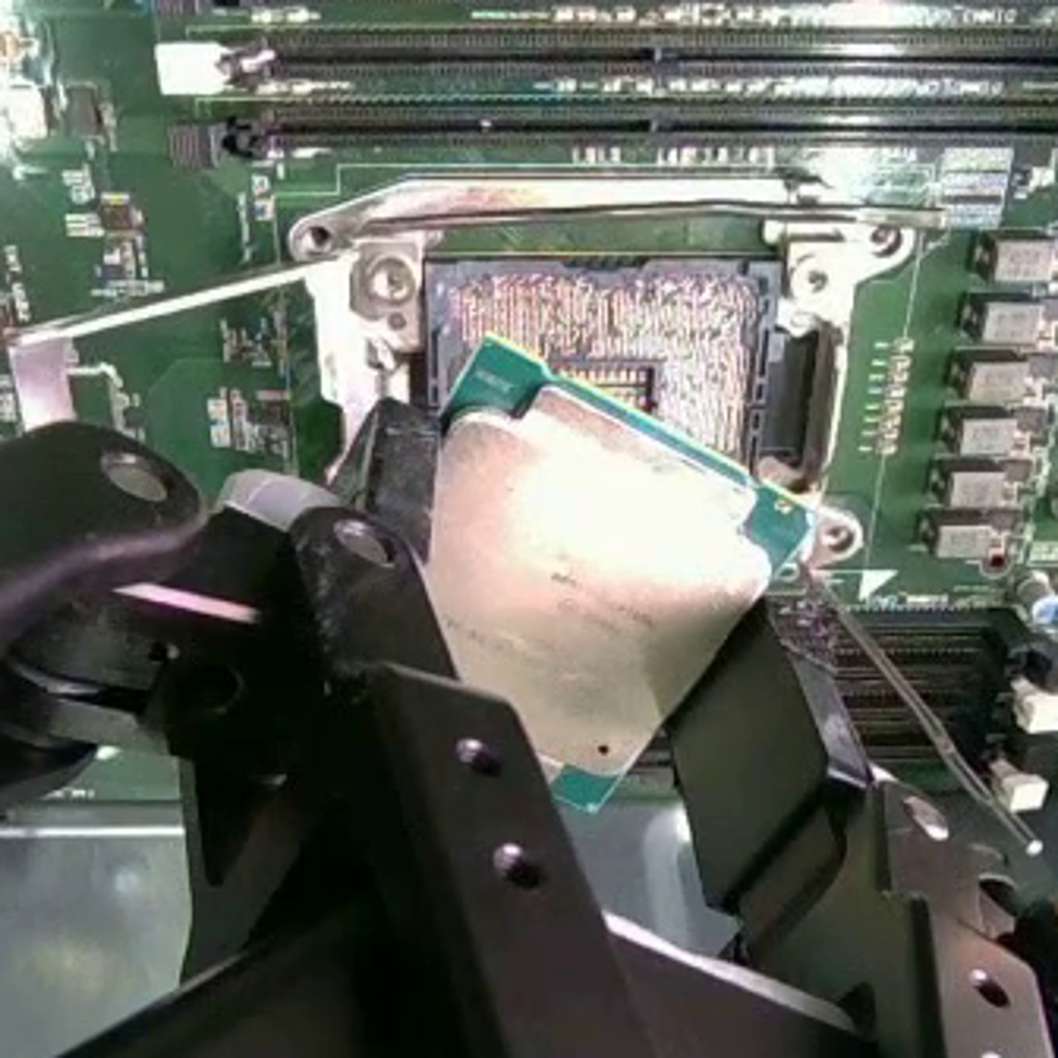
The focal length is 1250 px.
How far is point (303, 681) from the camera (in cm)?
10.3
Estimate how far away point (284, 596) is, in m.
0.110
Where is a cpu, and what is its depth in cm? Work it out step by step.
Location: (609, 527)
Endpoints: (438, 448), (703, 666)
Size in pixels = √((703 - 438)² + (666 - 448)²) = 343 px
Real size ≈ 4.2 cm
Depth = focal length × real size / size in pixels = 1250 × 4.2 / 343 = 15.3 cm
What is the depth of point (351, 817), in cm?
8.9
